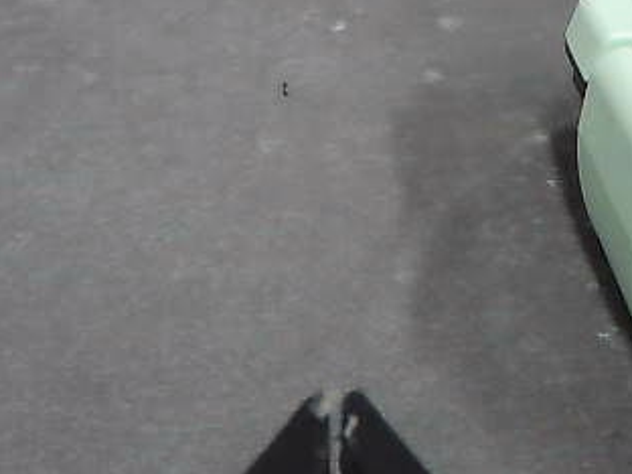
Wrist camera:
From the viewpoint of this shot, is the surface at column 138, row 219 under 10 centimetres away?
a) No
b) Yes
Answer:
a
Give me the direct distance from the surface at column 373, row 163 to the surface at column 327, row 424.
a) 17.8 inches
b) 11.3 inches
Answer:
b
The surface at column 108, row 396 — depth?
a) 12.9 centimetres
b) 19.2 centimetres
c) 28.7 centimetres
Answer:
c
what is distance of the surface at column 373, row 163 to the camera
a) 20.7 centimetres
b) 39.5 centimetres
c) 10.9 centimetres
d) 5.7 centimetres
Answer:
b
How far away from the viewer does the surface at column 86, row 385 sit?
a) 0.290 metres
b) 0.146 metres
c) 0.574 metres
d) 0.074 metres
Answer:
a
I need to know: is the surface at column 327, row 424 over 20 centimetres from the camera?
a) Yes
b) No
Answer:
b
